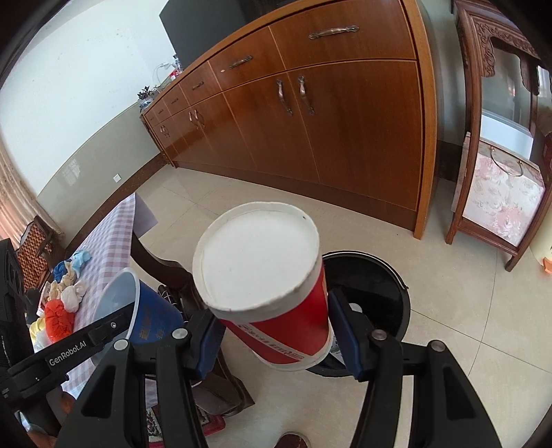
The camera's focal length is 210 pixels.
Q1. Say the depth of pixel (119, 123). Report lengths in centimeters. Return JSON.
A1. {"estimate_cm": 175.1}

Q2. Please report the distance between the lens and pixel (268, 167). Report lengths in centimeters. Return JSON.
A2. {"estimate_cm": 96.9}

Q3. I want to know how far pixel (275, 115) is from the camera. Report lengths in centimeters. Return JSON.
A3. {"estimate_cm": 68.0}

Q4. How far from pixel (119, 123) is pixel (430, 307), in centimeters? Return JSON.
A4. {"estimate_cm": 312.5}

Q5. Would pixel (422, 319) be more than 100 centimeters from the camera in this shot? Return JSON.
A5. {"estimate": false}

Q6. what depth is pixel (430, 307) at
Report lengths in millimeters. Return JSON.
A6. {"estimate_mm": 465}

